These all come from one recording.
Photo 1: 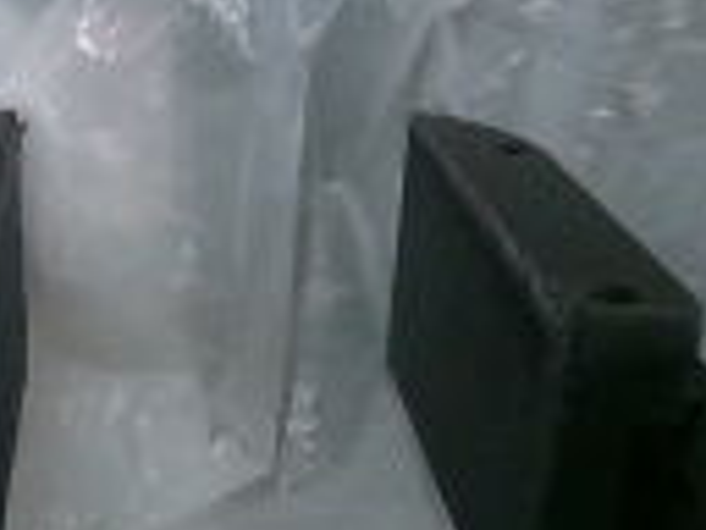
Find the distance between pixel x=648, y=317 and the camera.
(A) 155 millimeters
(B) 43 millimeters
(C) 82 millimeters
(C) 82 millimeters
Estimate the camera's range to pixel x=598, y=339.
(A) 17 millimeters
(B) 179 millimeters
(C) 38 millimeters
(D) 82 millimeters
(D) 82 millimeters
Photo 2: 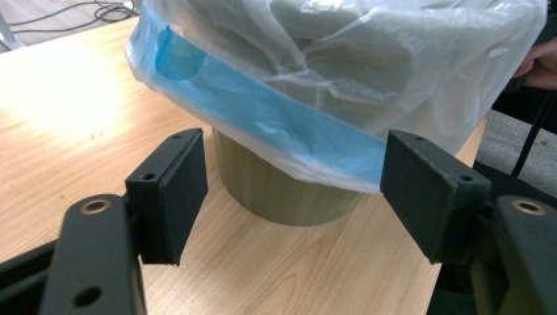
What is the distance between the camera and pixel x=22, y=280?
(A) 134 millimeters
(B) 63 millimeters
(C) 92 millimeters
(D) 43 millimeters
(B) 63 millimeters
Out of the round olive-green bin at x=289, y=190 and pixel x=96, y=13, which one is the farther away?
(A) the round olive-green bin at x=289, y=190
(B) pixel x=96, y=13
(B) pixel x=96, y=13
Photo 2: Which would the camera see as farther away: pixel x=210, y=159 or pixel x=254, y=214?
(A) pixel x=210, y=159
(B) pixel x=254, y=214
(A) pixel x=210, y=159
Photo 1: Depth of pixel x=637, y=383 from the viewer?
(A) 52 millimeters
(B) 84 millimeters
(B) 84 millimeters
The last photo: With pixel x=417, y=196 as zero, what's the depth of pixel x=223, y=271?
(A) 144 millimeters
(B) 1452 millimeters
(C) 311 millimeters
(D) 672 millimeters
(A) 144 millimeters
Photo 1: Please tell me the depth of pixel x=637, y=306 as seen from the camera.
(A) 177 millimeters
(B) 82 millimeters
(B) 82 millimeters
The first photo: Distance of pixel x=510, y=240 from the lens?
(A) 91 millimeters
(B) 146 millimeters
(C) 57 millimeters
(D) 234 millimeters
(A) 91 millimeters
